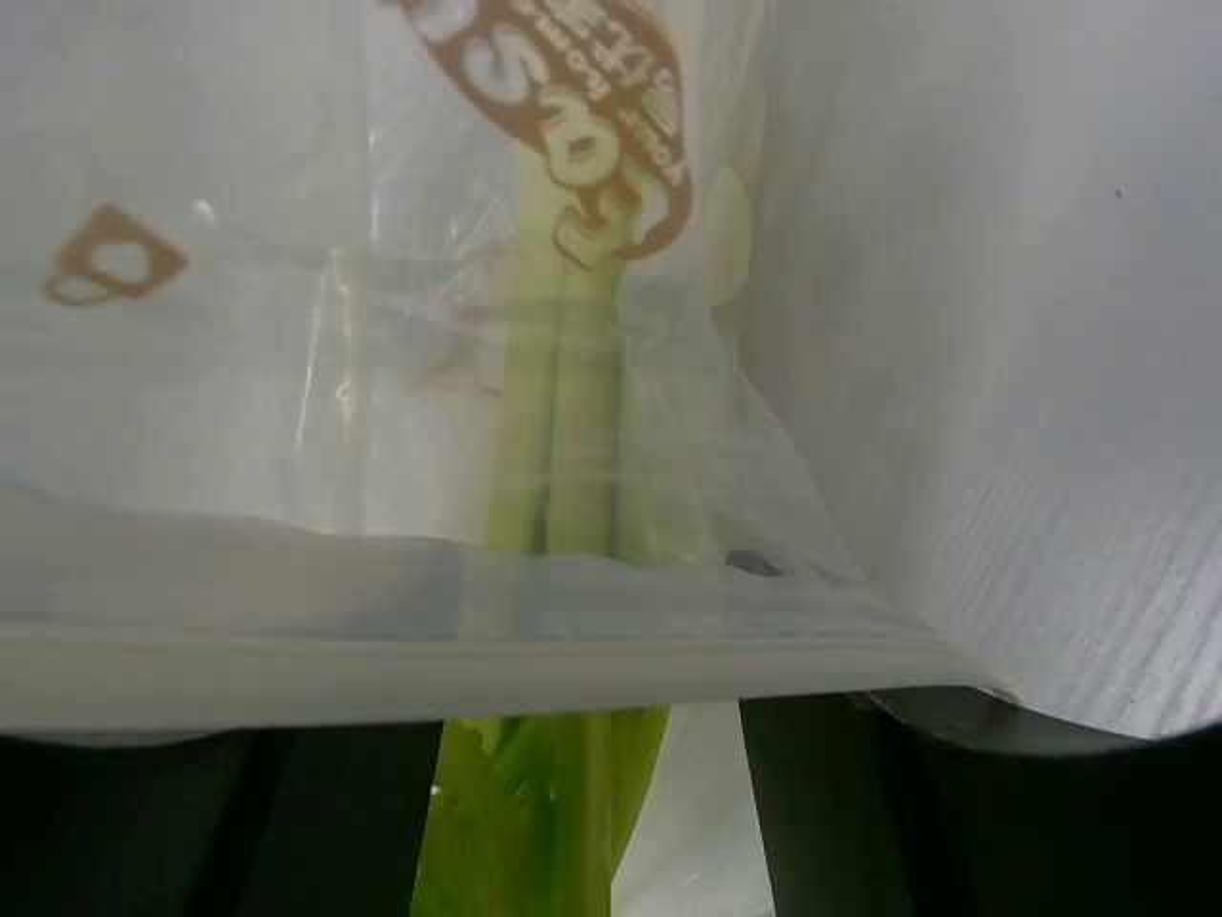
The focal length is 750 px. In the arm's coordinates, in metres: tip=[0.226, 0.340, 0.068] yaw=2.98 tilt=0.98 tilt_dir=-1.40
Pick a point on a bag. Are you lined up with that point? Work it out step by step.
Bag: at (287, 287)
Where the gripper would land, going straight down: (647, 555)
Offset right in the picture ~ -0.121 m
Offset up in the picture ~ 0.077 m
Picture right, in the arm's axes = (cos(yaw), sin(yaw)) = (cos(2.98), sin(2.98)) = (-0.987, 0.161)
Picture up, in the arm's axes = (-sin(yaw), cos(yaw)) = (-0.161, -0.987)
Move = offset right * picture right + offset up * picture up = -0.121 * (-0.987, 0.161) + 0.077 * (-0.161, -0.987) = (0.107, -0.095) m
Target = tip + move = (0.226, 0.340) + (0.107, -0.095) = (0.333, 0.245) m
Distance to move = sqrt(0.107**2 + (-0.095)**2) = 0.143 m
Lined up (within 0.02 m)? 0.143 >= 0.02, so no
